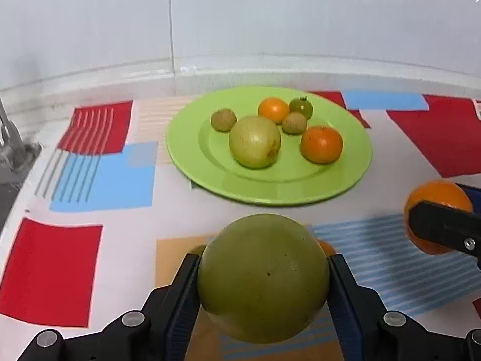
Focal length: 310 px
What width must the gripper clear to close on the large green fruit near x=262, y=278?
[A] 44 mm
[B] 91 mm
[A] 44 mm

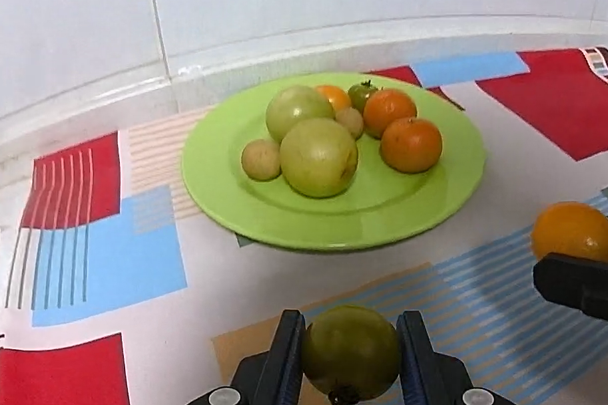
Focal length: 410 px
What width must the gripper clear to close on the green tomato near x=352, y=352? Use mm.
27 mm.

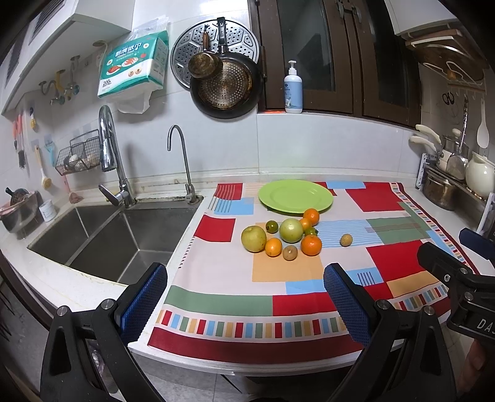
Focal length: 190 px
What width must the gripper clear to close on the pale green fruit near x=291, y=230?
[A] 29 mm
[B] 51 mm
[B] 51 mm

